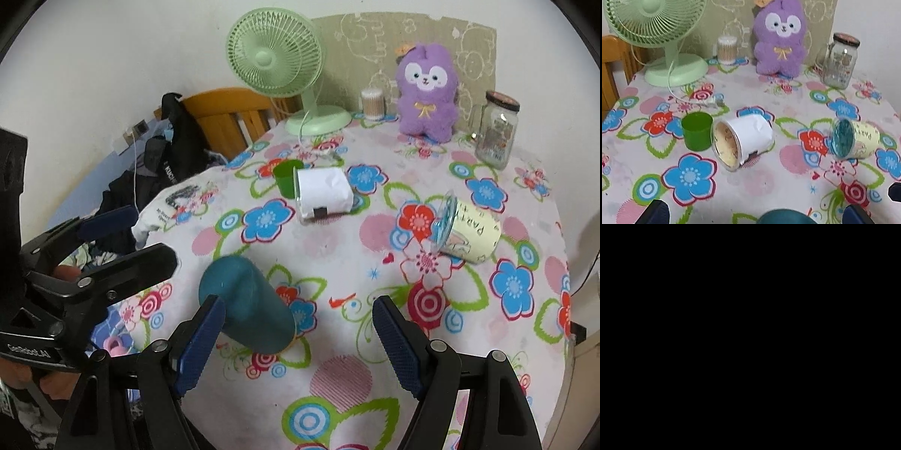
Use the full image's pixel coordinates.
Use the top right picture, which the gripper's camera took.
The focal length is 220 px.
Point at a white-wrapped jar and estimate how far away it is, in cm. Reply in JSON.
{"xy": [741, 141], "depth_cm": 29.0}
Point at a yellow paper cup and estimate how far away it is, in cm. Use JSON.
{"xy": [854, 138], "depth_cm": 31.8}
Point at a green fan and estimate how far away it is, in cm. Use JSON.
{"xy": [658, 15], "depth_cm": 32.9}
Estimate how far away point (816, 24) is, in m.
0.55
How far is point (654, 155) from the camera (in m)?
0.33
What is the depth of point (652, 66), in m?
0.52
